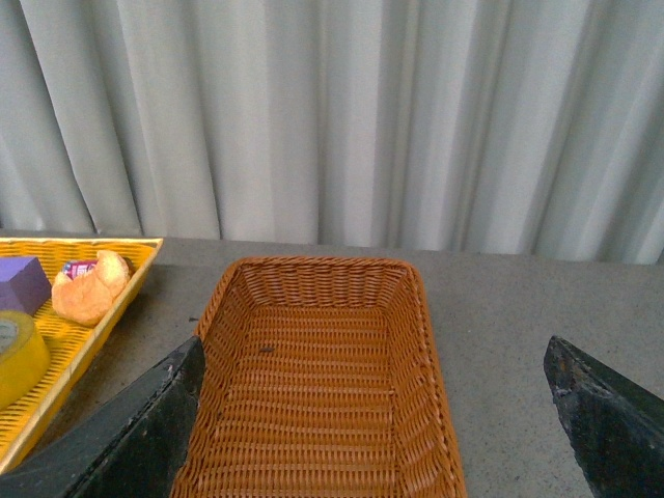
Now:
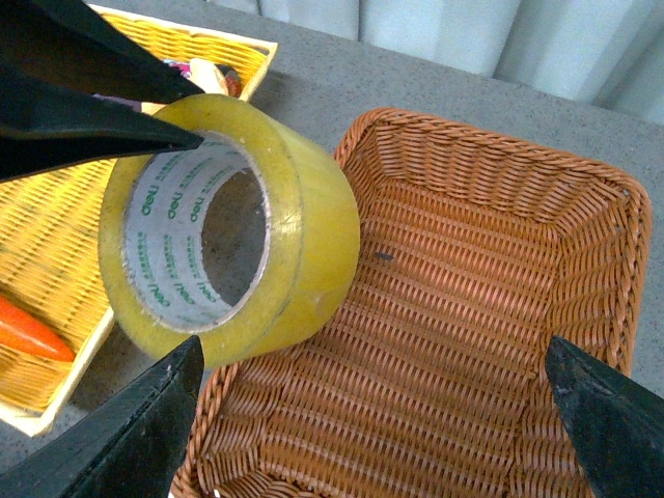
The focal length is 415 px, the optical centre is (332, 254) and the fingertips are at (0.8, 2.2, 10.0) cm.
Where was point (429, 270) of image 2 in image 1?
[301, 350]
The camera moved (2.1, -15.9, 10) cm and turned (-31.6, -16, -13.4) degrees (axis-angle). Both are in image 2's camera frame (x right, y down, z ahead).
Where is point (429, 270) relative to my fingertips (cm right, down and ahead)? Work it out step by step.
In image 1: (301, 350)
Lens distortion: small
With the camera's turn undone = (301, 350) rotated by (31.6, 16, 13.4) degrees = (427, 119)
Parallax in y = 119 - 270 = -151 px
Pixels from centre = 119 - 254 = -135 px
Depth = (focal length × move down - pixels from centre × move ahead) / parallax = (415 × (-15.9) - (-135) × 10) / (-151) = (-6598.5 - (-1350)) / (-151) = -5248.5 / (-151) = 34.8 cm
Right of the camera = (x - centre x) × depth / focal length = (429 - 332) × 34.8 / 415 = 8.1 cm
Down from the camera = (y - centre y) × depth / focal length = (270 - 254) × 34.8 / 415 = 1.3 cm
From the fingertips = (right, down, depth) - fingertips = (8.1, 1.3, 34.8) - (0.8, 2.2, 10.0) = (7.3, -0.9, 24.8) cm
If I closed now, would that point be between the fingertips? no
